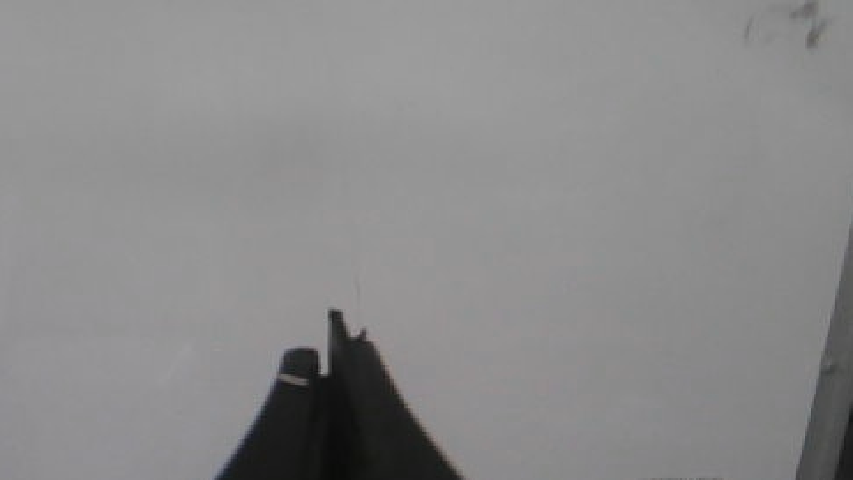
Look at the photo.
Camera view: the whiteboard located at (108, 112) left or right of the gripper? Left.
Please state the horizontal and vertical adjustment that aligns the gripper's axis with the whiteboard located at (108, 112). Left by 0.100 m; down by 0.041 m.
